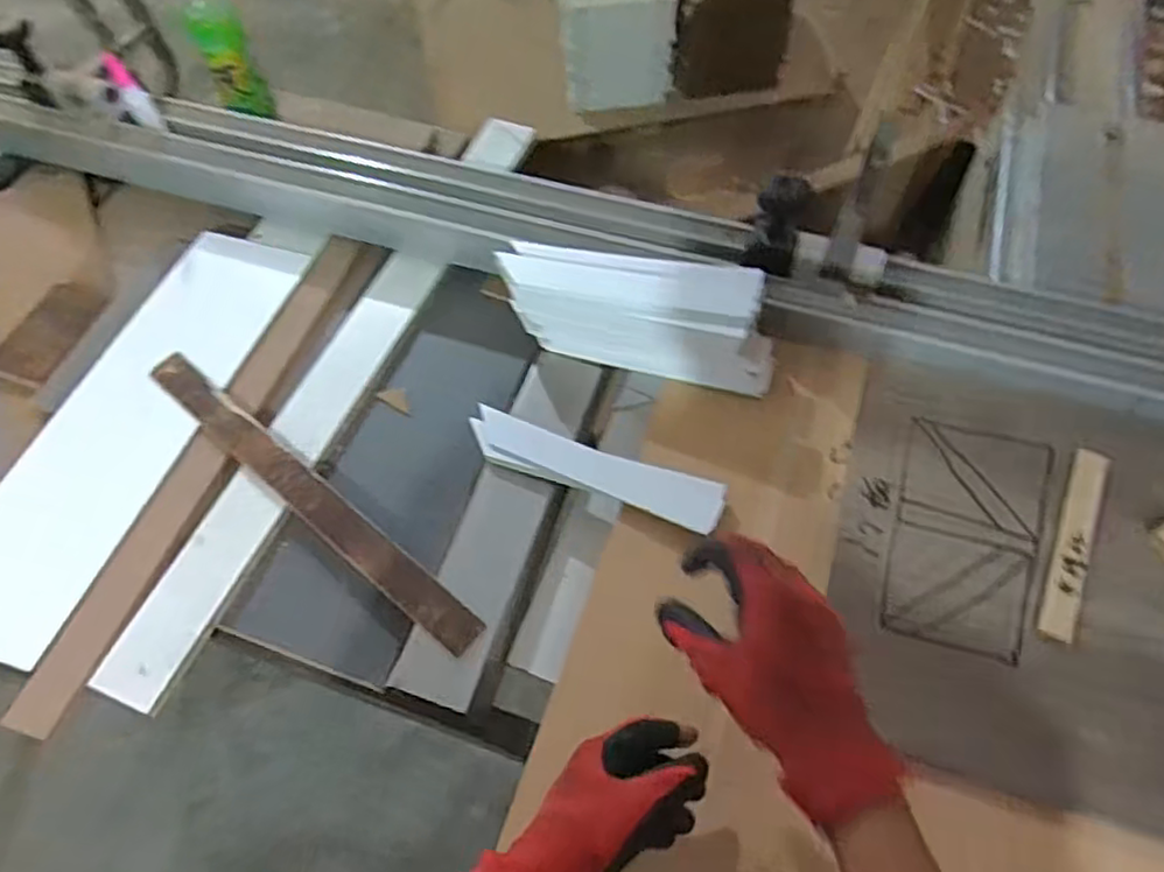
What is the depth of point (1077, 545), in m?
0.615
